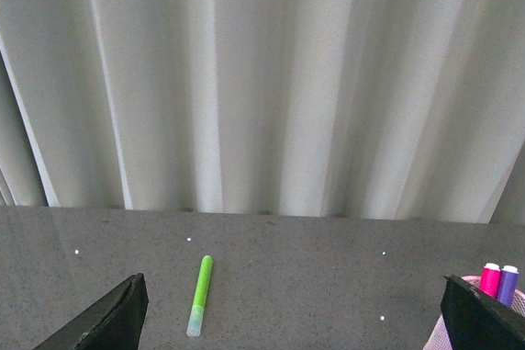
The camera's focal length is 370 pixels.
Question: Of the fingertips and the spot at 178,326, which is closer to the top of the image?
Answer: The fingertips are nearer the top of the image than the spot at 178,326.

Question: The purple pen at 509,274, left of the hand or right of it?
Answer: Confirmed: right.

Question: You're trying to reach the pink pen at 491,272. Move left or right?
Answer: Right for the pink pen at 491,272.

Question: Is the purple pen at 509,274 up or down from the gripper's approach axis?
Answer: It's down in the gripper's frame.

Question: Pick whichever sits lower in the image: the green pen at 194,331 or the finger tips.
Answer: In the image, the green pen at 194,331 appears lower than the finger tips.

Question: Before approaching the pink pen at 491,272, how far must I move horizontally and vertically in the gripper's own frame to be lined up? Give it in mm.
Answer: The sideways and vertical offset from the gripper's axis to the pink pen at 491,272 is 228 millimeters to the right and 166 millimeters down.

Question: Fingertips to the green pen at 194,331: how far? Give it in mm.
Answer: 360 millimeters in a straight line.

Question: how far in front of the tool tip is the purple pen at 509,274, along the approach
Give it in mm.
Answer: 199 millimeters in the pointing direction.

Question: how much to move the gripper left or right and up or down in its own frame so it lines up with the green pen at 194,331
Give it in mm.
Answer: It's 83 millimeters to the left and 267 millimeters down in the gripper's frame.

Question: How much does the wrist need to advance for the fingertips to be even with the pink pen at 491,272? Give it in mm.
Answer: Something like 210 millimeters.

